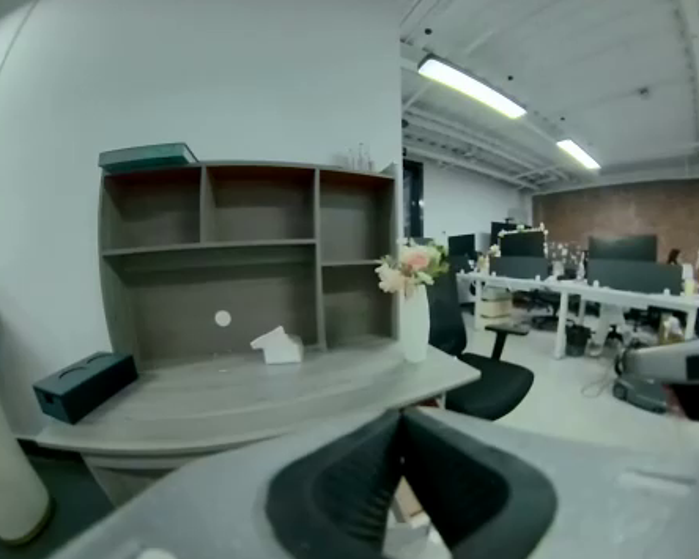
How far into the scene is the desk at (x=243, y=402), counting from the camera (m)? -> The desk at (x=243, y=402) sits about 0.45 meters away.
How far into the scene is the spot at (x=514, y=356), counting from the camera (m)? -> The spot at (x=514, y=356) sits about 1.88 meters away.
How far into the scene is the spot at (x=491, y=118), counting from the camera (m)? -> The spot at (x=491, y=118) sits about 2.31 meters away.
